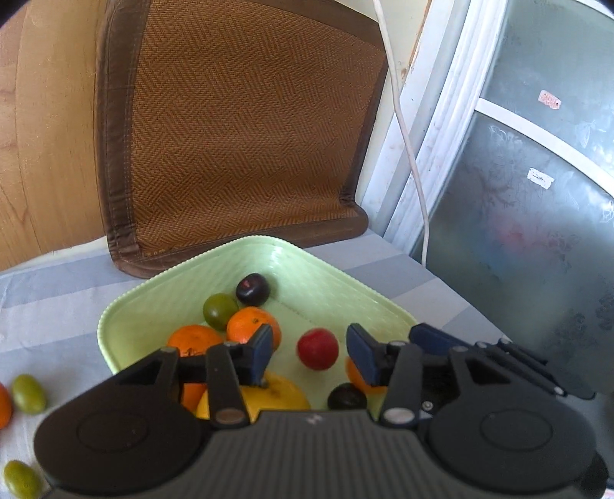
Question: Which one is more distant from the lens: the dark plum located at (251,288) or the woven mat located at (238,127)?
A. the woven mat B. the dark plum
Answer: A. the woven mat

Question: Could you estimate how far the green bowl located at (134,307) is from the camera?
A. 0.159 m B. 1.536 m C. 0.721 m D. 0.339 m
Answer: A. 0.159 m

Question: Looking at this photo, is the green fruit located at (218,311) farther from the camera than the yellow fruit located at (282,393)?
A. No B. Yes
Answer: B. Yes

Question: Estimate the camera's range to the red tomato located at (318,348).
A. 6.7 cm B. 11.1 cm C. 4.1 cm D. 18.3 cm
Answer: D. 18.3 cm

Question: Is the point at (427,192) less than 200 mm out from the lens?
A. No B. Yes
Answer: A. No

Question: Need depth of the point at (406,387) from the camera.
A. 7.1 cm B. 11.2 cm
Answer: A. 7.1 cm

